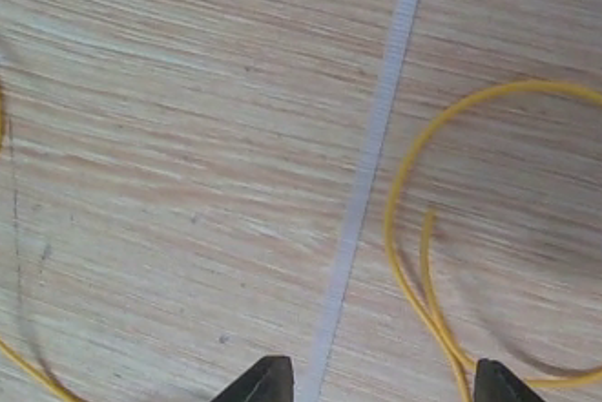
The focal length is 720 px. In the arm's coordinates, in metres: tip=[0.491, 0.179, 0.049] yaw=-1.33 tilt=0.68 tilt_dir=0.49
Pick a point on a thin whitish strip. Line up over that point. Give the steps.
Thin whitish strip: pixel (349, 247)
Spot straight below the gripper: (408, 331)
Gap right in the picture ≈ -0.015 m
Gap up in the picture ≈ 0.021 m
Picture right, in the arm's axes = (cos(yaw), sin(yaw)) = (cos(-1.33), sin(-1.33)) = (0.238, -0.971)
Picture up, in the arm's axes = (-sin(yaw), cos(yaw)) = (0.971, 0.238)
Move = gap right · picture right + gap up · picture up = -0.015 · (0.238, -0.971) + 0.021 · (0.971, 0.238) = (0.017, 0.020) m
Goal = tip + move = (0.491, 0.179) + (0.017, 0.020) = (0.508, 0.199) m
Length of the move = √(0.017² + 0.020²) = 0.026 m
Lined up to begin with (within 0.02 m)? 0.026 ≥ 0.02, so no
